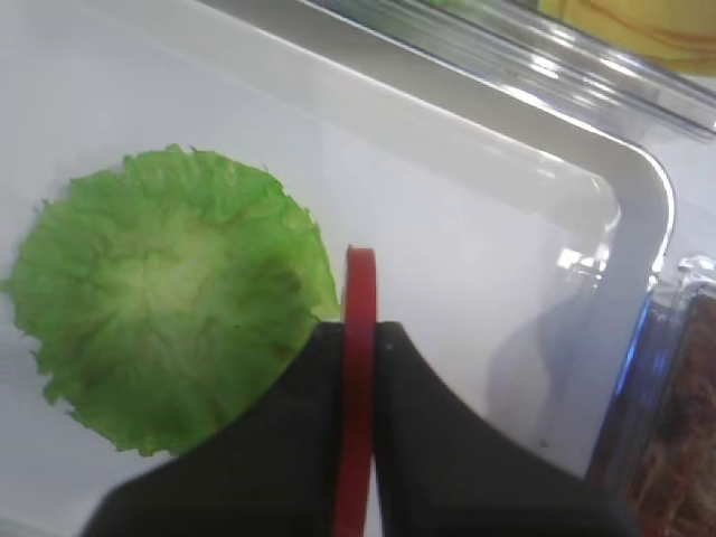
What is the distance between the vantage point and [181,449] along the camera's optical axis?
0.695 ft

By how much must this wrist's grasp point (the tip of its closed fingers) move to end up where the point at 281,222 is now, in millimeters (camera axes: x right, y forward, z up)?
(-31, 92, 37)

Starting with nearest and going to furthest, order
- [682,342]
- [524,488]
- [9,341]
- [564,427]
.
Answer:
1. [524,488]
2. [682,342]
3. [9,341]
4. [564,427]

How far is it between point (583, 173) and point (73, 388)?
0.773 feet

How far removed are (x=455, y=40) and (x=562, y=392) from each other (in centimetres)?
16.2

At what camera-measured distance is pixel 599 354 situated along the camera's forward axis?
9.66 inches

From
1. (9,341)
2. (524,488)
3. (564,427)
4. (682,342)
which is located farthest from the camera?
(564,427)

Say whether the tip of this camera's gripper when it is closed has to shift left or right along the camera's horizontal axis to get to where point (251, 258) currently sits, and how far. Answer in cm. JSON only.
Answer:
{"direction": "left", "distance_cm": 4.3}

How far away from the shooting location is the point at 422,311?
246 millimetres

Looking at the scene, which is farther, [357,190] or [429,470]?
[357,190]

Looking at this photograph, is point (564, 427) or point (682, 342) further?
point (564, 427)

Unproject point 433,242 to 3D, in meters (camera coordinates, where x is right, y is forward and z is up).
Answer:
(0.033, 0.247, 0.004)

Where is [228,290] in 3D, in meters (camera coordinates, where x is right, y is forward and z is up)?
(-0.052, 0.214, -0.015)

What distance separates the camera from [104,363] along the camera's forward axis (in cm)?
20.8

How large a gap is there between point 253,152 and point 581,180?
5.96 inches

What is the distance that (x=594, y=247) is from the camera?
25.7 cm

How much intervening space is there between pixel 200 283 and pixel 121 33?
112 millimetres

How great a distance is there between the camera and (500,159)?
252 mm

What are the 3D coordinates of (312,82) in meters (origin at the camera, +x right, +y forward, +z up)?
(-0.021, 0.242, 0.075)

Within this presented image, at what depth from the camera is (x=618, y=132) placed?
0.780ft

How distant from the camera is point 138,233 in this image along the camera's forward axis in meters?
0.209

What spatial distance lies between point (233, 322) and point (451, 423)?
0.151 metres

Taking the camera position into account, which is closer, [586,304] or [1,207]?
[1,207]

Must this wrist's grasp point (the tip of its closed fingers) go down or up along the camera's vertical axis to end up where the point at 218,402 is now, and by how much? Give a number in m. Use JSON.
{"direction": "down", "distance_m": 0.033}

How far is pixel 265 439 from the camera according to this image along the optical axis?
0.071 metres

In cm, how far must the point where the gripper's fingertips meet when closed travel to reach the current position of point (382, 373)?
2.7

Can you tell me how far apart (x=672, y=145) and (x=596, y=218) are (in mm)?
55
